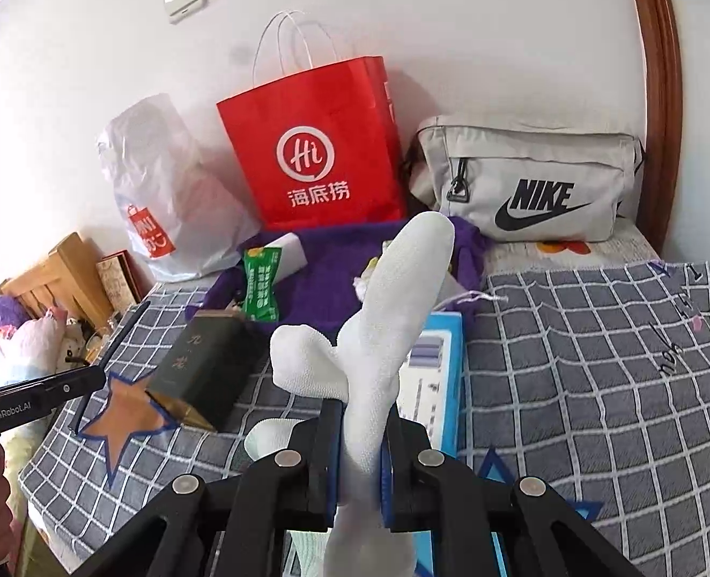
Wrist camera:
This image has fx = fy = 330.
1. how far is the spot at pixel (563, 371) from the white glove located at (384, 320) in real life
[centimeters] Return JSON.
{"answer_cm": 23.7}
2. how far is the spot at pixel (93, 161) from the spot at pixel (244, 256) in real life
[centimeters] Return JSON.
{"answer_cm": 63.3}
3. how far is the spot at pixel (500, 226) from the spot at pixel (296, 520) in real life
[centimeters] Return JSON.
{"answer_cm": 43.7}
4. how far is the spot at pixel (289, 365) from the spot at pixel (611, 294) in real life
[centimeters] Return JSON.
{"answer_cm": 39.0}
